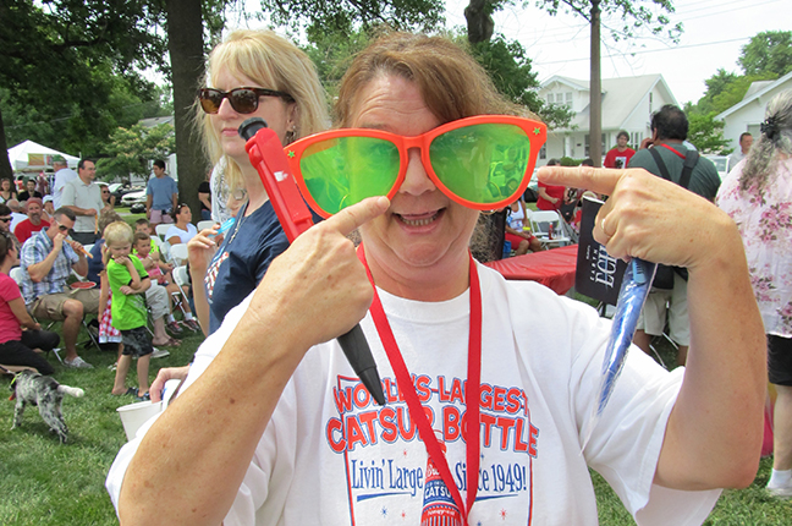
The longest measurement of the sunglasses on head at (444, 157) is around two hundred fifty-four millimetres.
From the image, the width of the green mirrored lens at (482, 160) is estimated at one hundred three millimetres.
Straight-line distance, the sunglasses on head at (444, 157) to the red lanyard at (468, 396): two hundred forty-nine millimetres.
